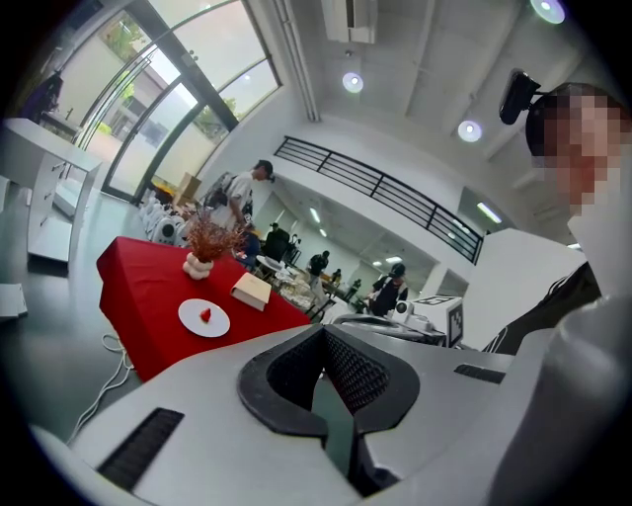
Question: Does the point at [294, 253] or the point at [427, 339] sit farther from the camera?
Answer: The point at [294, 253]

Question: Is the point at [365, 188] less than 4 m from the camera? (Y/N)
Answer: Y

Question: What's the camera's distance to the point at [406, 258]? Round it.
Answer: About 3.9 m

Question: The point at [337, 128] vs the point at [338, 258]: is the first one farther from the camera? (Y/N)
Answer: N

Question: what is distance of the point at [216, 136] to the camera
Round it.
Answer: About 2.5 m

